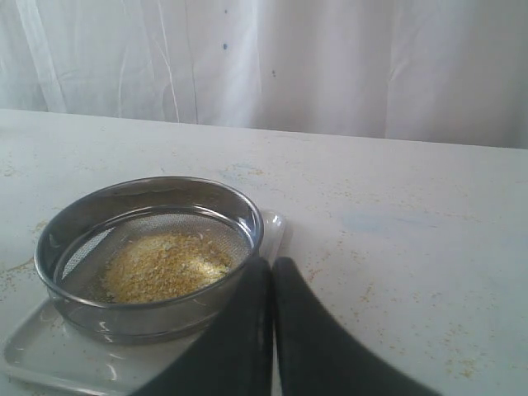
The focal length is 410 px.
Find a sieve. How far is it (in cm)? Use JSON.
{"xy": [77, 245], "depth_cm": 42.7}
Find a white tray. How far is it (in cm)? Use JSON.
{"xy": [44, 352], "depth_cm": 32.8}
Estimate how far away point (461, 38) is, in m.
0.667
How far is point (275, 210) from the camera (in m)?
0.512
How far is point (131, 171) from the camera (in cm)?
63.2
